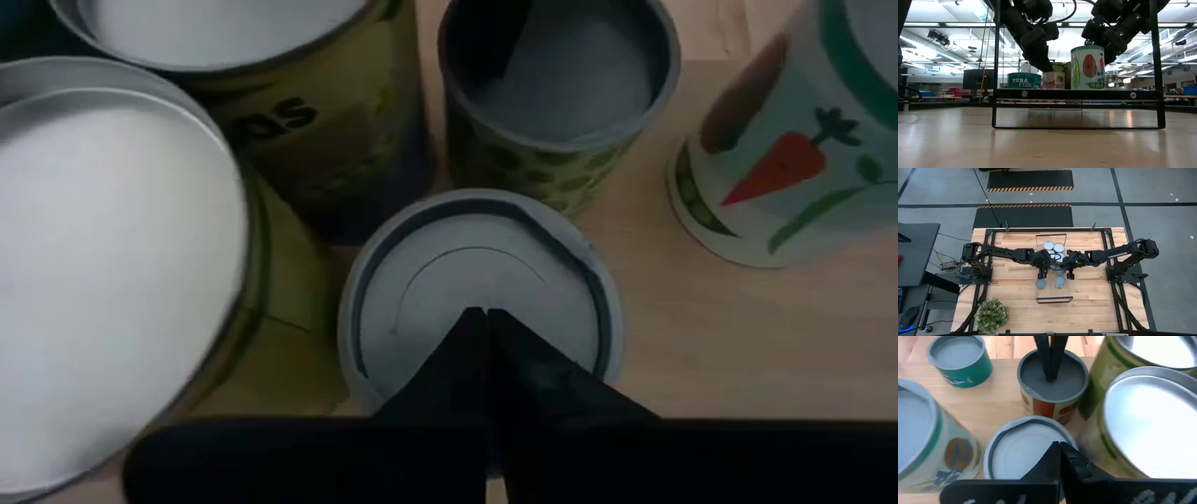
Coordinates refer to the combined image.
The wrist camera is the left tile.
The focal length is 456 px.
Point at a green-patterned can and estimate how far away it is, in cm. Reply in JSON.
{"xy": [563, 84], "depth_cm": 12.5}
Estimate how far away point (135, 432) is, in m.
0.060
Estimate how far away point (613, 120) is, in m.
0.121
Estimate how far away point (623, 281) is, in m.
0.165
